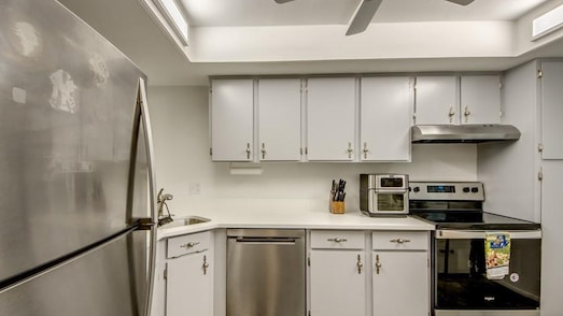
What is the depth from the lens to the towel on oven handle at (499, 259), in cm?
209.2
